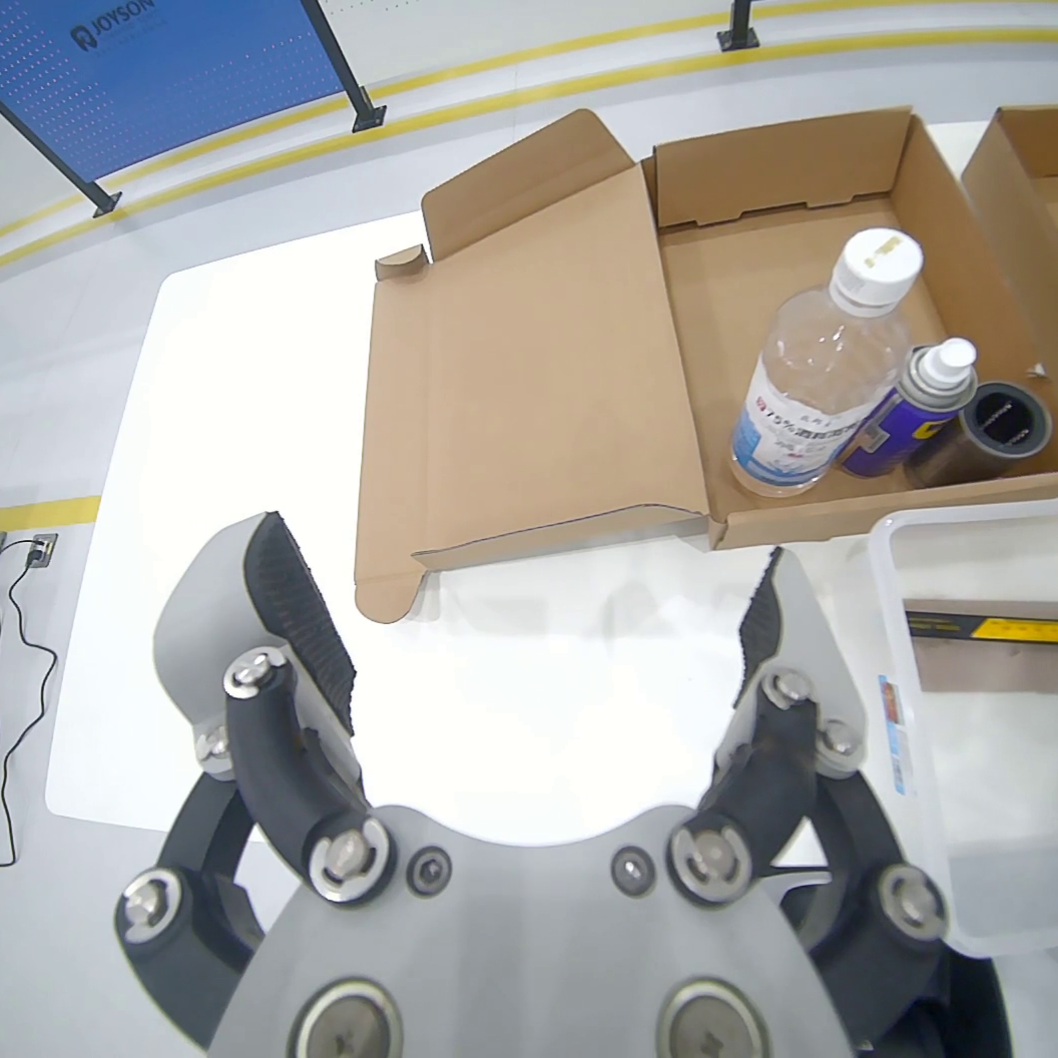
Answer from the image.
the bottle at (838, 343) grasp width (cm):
6.3
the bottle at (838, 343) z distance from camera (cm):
21.2
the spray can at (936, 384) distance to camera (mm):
246
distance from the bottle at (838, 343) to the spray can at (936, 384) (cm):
8.3
